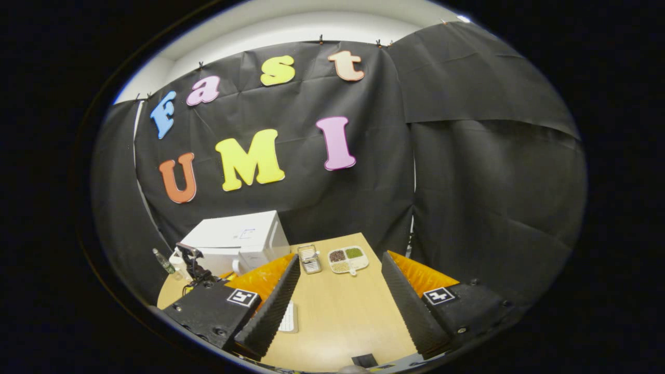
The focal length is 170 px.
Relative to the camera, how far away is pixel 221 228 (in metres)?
0.59

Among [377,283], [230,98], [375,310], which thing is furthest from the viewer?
[230,98]

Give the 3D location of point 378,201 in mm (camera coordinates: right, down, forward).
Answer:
(258, 72, 950)

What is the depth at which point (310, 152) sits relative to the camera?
0.83m

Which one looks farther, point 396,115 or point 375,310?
point 396,115

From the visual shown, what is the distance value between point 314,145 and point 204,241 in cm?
72.3

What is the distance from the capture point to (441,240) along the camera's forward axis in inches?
29.45

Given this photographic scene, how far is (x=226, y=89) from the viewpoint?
0.61 metres

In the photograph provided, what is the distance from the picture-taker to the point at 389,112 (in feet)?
2.60

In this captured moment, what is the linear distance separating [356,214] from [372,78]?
91.3 centimetres

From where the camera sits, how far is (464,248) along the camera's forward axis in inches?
22.96

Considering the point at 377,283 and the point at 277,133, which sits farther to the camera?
the point at 277,133

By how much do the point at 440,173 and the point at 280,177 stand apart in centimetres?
81.8

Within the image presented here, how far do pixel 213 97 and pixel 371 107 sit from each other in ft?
2.94

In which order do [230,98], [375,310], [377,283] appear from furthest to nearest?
[230,98]
[377,283]
[375,310]

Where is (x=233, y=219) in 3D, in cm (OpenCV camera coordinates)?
(-49.2, 16.0, 69.2)

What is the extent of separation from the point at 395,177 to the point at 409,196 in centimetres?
18.2

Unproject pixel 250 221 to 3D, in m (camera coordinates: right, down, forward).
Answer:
(-0.371, 0.156, 0.658)

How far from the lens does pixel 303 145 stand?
0.82 metres

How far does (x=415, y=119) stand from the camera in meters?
0.73

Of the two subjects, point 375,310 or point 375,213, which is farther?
point 375,213

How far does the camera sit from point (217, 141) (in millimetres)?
689

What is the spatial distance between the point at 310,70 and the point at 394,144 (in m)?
0.69
